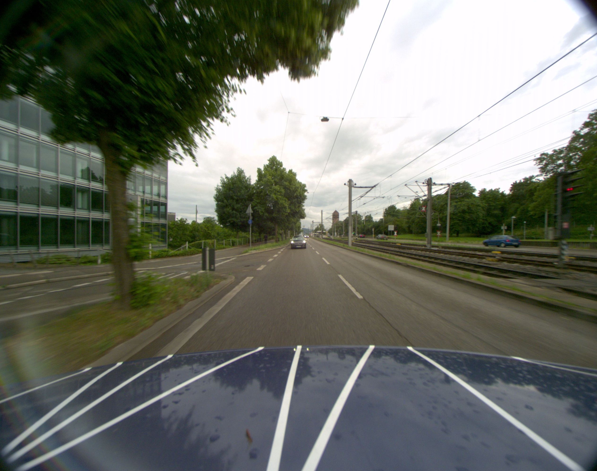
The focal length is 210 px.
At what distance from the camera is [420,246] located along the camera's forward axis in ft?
88.8

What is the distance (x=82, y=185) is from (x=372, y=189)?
32.9 m

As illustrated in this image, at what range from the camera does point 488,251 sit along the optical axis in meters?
19.5

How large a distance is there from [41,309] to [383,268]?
1120cm

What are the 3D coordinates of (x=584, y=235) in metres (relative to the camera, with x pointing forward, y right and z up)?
(41.81, 55.94, 0.07)

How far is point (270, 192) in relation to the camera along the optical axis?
30.7 m

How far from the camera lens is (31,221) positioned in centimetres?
2330

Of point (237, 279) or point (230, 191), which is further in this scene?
point (230, 191)

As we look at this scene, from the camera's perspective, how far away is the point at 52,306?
218 inches

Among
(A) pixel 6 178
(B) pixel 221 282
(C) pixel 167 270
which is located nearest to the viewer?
(B) pixel 221 282

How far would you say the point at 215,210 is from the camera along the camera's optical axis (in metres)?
34.6

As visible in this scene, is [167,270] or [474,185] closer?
[167,270]

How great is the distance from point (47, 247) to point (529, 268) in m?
38.0

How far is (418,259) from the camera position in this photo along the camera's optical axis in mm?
13182

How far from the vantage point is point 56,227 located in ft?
73.9

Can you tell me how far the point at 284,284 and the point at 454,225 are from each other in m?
63.7

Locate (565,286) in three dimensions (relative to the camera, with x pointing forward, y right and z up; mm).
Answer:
(6393, 8006, -1529)

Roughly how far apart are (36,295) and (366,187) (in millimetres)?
24837

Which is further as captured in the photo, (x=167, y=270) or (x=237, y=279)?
(x=167, y=270)

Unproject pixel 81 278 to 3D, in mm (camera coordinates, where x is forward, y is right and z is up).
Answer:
(8841, -8924, -1778)

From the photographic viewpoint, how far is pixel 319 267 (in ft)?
34.5

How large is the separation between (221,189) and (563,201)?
34.9m

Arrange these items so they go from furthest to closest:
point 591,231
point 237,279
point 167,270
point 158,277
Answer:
point 591,231 > point 167,270 > point 158,277 > point 237,279
